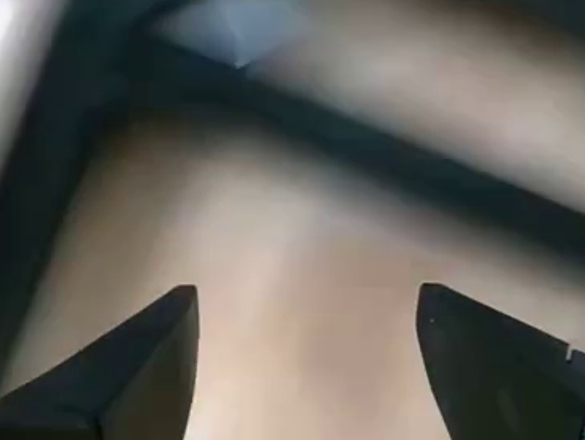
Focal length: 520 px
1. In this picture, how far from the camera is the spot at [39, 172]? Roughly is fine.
12 cm
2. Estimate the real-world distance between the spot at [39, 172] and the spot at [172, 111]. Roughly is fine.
4 cm
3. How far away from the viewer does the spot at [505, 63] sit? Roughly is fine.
14 cm
